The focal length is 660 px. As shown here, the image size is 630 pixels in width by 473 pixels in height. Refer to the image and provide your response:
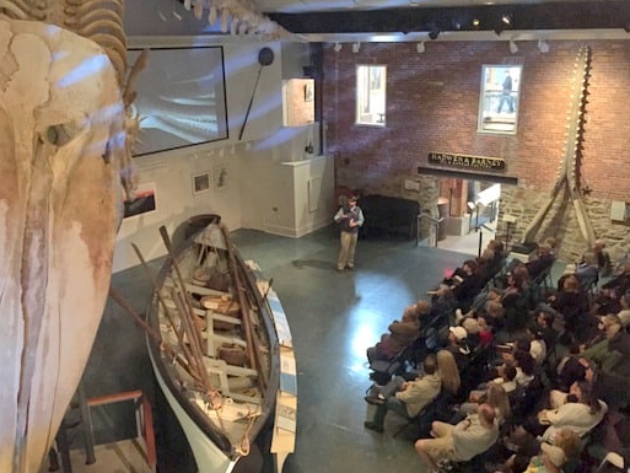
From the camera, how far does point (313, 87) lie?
521 inches

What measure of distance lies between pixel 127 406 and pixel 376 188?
763cm

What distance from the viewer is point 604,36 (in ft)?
26.2

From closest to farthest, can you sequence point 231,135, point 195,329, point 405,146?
point 195,329 < point 231,135 < point 405,146

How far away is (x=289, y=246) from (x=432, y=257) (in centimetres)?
258

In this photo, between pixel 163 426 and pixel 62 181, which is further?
pixel 163 426

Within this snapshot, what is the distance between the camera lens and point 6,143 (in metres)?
2.05

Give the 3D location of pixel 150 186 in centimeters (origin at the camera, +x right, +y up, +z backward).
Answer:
(-266, 81, -1081)

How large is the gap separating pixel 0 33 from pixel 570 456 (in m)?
4.38

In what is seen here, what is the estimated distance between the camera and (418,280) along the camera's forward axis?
10.3 metres

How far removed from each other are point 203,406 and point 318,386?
205 centimetres

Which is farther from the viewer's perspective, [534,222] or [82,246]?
[534,222]

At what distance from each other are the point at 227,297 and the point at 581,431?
393cm

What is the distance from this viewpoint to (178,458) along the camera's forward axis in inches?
234

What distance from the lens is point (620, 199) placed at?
10408 millimetres

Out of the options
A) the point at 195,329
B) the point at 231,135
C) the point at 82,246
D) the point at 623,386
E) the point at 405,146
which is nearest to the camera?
the point at 82,246

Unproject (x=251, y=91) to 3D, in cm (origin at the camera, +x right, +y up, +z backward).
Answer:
(-102, 231, -1067)

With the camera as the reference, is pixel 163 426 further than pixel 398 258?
No

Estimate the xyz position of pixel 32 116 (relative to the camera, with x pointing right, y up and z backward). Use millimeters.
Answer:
(-896, 382, -2130)

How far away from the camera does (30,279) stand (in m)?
1.84

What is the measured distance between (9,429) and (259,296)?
5.15 meters

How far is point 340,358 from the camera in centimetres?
785

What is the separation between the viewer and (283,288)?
999cm
